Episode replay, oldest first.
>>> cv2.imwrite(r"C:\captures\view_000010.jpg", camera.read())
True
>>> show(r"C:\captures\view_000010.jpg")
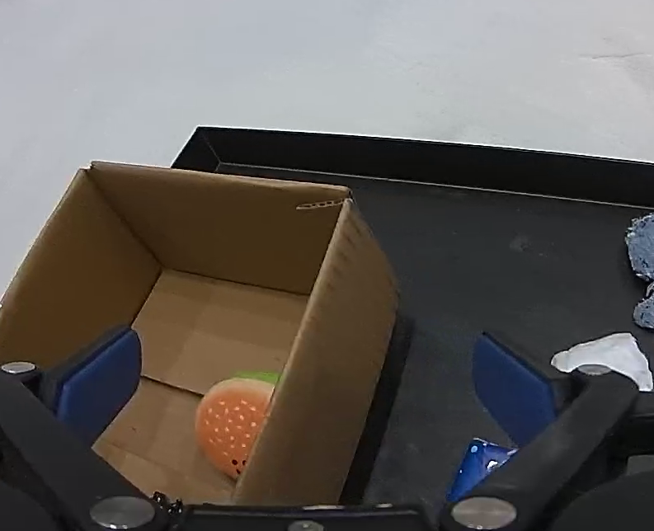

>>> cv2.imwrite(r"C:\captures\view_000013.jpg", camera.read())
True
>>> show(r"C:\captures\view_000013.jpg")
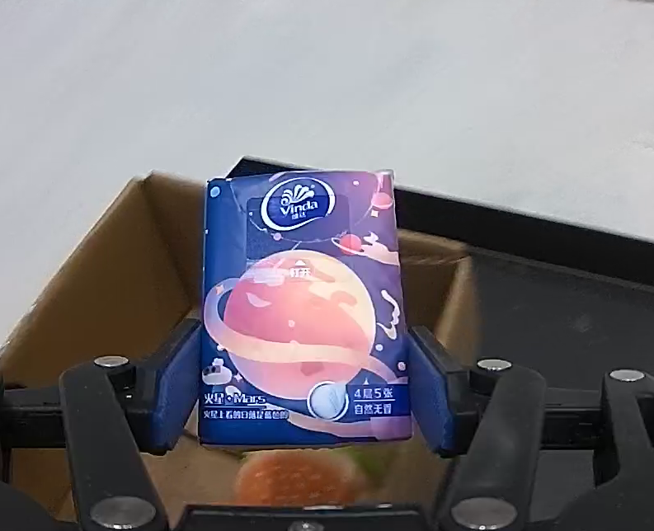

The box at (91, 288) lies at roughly 25 centimetres from the camera.
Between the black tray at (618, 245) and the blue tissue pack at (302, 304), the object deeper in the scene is the black tray.
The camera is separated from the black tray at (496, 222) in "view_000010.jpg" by 33 centimetres.
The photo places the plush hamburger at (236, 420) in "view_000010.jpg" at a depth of 26 centimetres.
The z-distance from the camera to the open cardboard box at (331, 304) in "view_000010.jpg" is 23 centimetres.
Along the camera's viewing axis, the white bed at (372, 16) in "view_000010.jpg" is 48 centimetres out.
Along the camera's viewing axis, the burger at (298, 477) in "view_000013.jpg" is 23 centimetres out.
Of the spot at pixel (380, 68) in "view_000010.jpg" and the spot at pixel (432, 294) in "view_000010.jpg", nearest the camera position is the spot at pixel (432, 294) in "view_000010.jpg".
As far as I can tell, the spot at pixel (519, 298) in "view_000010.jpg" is 30 centimetres from the camera.
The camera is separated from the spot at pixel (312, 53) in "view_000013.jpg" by 51 centimetres.
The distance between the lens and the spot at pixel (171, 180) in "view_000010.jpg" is 28 centimetres.
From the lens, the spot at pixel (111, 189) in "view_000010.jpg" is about 30 centimetres away.
